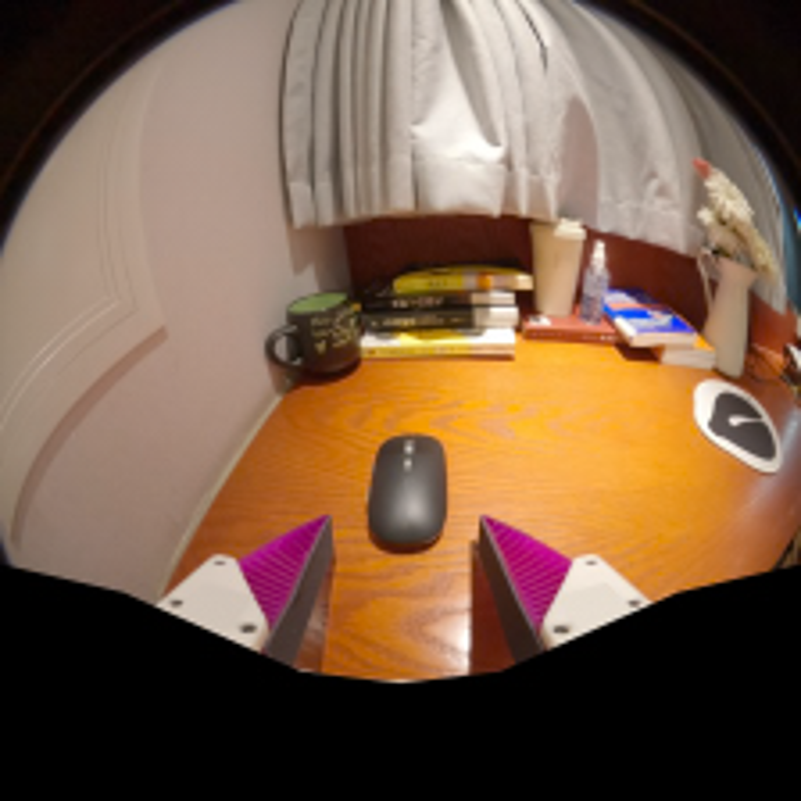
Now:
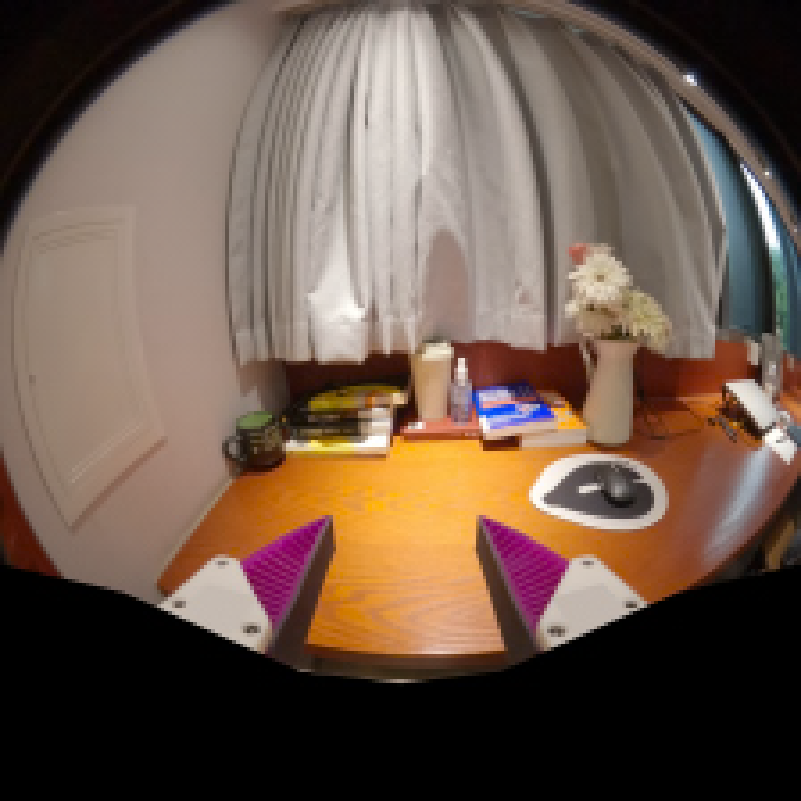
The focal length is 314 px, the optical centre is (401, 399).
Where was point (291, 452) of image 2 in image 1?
[370, 351]
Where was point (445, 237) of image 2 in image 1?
[578, 105]
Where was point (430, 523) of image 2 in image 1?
[617, 456]
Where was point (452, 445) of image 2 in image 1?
[587, 349]
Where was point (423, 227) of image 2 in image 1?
[556, 86]
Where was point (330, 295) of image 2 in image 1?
[447, 129]
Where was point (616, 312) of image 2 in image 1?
[746, 236]
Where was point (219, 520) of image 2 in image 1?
[265, 465]
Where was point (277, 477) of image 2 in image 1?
[352, 389]
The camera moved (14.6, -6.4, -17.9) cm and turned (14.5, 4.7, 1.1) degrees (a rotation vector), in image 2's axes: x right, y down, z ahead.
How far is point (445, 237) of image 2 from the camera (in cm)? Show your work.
Match in image 1: (578, 105)
Lens distortion: too large to triangulate
Depth by eye ≈ 51.8 cm
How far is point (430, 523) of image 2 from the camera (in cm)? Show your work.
Match in image 1: (617, 456)
Lens distortion: too large to triangulate
Depth by eye ≈ 41.7 cm
